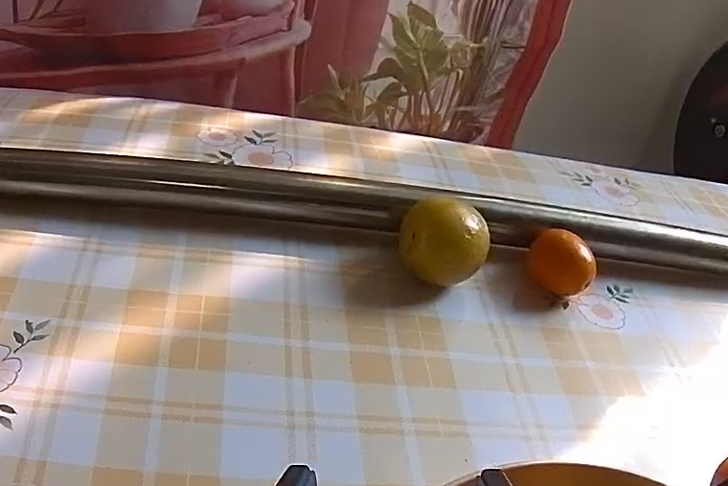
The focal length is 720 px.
Which way should the wrist shift in the image, right or left, to go from hovering above the small orange at (560, 263) to hovering above the yellow-green fruit at (445, 242)?
left
In the camera's image, would moving the small orange at (560, 263) straight to the left head it toward the yellow-green fruit at (445, 242)?
yes
